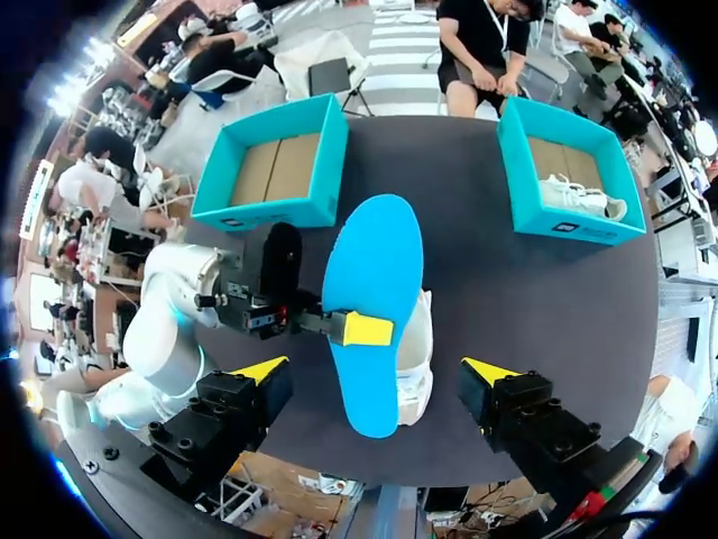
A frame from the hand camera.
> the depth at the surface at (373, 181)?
About 527 millimeters.
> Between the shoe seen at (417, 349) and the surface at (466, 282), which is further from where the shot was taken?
The surface at (466, 282).
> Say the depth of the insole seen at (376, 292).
About 207 millimeters.
